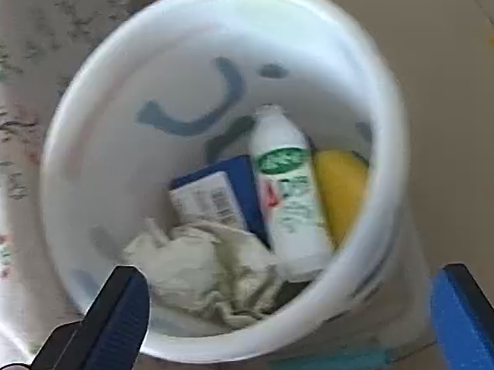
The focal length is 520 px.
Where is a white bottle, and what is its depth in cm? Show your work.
Position in the image: (289, 198)
Opposite edges: (259, 200), (317, 186)
Apparent span = √((317 - 259)² + (200 - 186)²) = 60 px
Physical span ≈ 3.7 cm
Distance = focal length · physical span / apparent span = 520 · 3.7 / 60 = 32.1 cm
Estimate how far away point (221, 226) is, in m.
0.310
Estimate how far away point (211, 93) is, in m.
0.340
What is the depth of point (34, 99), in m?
0.299
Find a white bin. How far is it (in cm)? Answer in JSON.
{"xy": [87, 139], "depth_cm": 27.7}
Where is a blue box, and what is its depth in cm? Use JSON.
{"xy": [218, 194], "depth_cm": 33.7}
